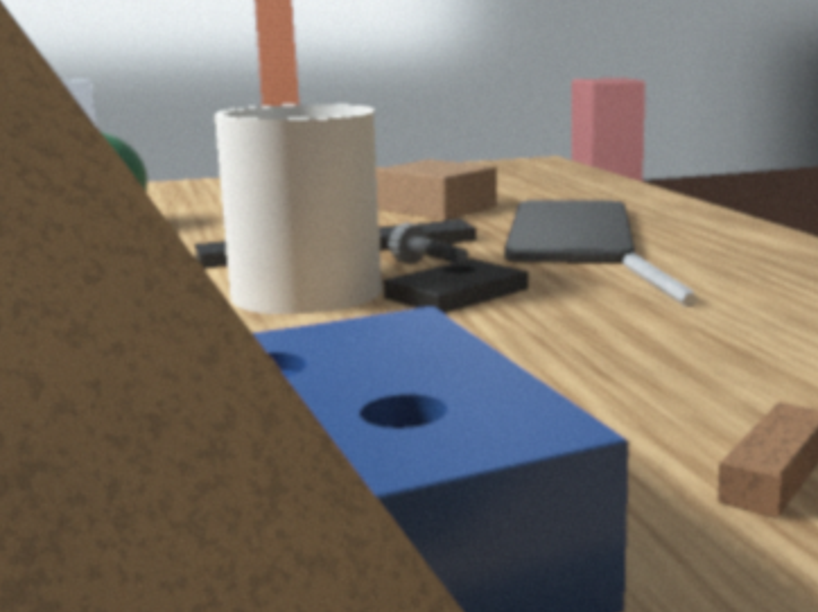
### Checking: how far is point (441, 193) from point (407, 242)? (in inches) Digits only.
5.1

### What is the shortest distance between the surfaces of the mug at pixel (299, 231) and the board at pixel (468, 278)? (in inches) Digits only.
0.2

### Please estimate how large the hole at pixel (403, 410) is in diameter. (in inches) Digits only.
0.9

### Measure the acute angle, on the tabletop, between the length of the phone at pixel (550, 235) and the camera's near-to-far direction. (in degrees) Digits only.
10

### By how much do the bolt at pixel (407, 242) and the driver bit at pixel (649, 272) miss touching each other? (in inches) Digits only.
3.5

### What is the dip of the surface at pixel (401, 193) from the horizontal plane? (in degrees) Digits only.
90

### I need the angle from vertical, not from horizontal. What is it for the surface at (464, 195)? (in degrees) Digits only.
0

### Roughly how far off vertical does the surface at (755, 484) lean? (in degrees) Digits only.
1

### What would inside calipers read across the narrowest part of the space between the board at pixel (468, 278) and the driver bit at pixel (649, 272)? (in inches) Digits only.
2.5

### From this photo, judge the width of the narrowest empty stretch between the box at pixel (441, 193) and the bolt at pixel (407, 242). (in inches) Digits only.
4.4

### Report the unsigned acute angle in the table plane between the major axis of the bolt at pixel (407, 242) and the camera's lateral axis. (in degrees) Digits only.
50

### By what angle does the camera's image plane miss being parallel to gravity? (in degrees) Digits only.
17

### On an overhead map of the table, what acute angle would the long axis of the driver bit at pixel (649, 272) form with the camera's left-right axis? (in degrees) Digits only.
81

